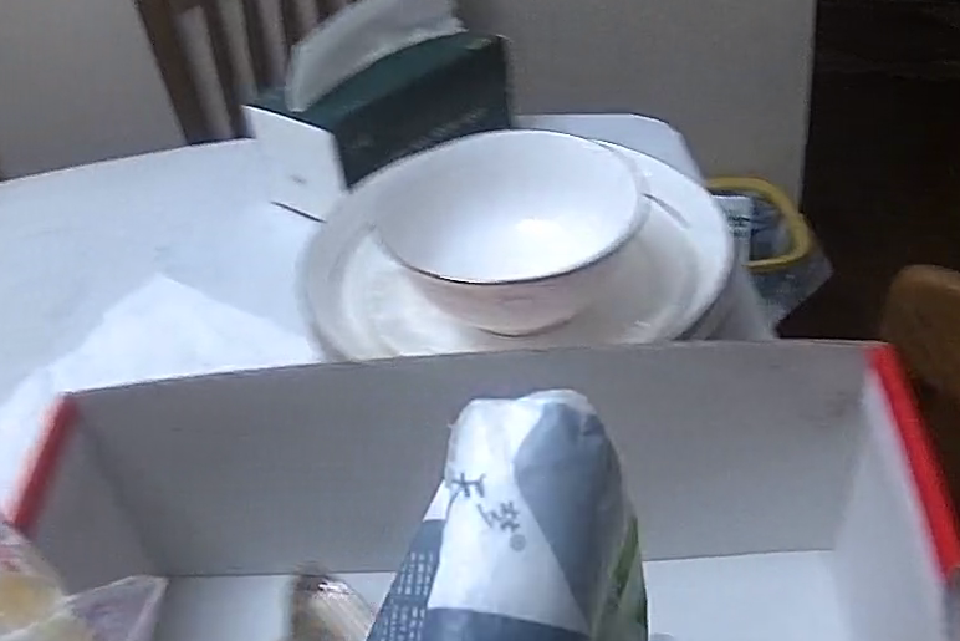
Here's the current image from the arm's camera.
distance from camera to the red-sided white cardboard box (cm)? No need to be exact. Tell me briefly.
About 35 cm from the camera.
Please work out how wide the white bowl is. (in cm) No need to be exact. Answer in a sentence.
It's about 11 cm across.
